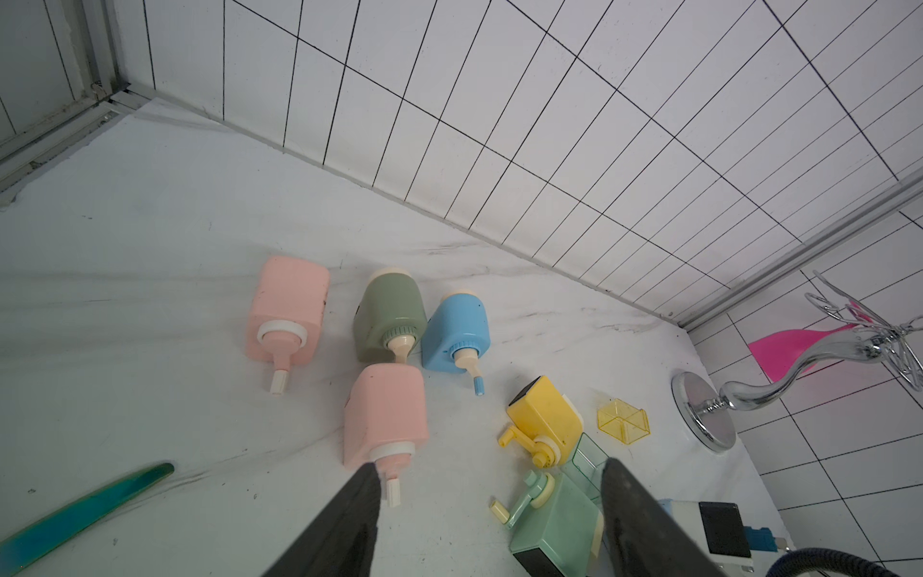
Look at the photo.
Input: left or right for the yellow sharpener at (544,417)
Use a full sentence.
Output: From the hand's current position, the yellow sharpener at (544,417) is to the right.
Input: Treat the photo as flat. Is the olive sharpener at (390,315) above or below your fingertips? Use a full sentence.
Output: In the photo, the olive sharpener at (390,315) is above the fingertips.
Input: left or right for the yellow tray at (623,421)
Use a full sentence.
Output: From the hand's current position, the yellow tray at (623,421) is to the right.
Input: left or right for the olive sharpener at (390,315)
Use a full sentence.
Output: From the hand's current position, the olive sharpener at (390,315) is to the left.
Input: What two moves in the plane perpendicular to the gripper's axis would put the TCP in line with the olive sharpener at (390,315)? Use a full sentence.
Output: In gripper coordinates, pointing the fingers straight at the olive sharpener at (390,315) calls for a shift of 8.2 centimetres left and 7.0 centimetres down.
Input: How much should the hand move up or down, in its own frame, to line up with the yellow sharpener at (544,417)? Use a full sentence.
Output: In the gripper's frame, the vertical correction needed to align with the yellow sharpener at (544,417) is 20.9 centimetres down.
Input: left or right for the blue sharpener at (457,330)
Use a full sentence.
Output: From the hand's current position, the blue sharpener at (457,330) is to the left.
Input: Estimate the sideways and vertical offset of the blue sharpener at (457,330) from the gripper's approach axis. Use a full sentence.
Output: The sideways and vertical offset from the gripper's axis to the blue sharpener at (457,330) is 2.1 centimetres left and 10.1 centimetres down.
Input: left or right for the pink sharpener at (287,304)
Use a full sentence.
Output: From the hand's current position, the pink sharpener at (287,304) is to the left.
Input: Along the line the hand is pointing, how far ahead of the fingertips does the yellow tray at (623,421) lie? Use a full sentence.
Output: To be level with the yellow tray at (623,421), the gripper must still advance 27.4 centimetres.
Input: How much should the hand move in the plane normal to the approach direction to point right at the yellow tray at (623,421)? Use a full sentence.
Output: To center the yellow tray at (623,421) on the tool axis, the gripper moves 20.8 centimetres right and 28.0 centimetres down.
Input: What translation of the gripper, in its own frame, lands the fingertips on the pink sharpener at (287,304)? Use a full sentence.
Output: The TCP reaches the pink sharpener at (287,304) after a tool-frame translation of 15.4 centimetres left, 4.0 centimetres down and 16.7 centimetres forward.
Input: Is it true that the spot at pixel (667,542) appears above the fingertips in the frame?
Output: No.
